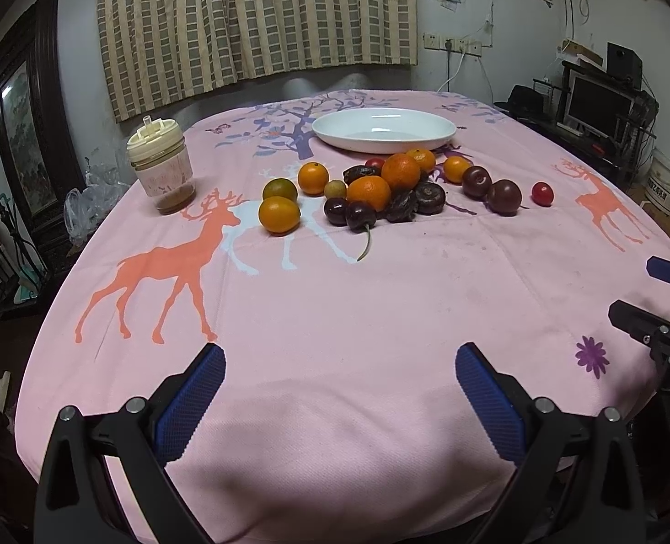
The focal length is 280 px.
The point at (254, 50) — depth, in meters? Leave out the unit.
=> 0.801
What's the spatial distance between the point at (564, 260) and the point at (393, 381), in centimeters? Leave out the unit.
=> 21.3
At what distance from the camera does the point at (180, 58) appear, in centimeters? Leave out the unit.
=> 74.7
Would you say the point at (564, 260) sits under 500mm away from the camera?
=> Yes.
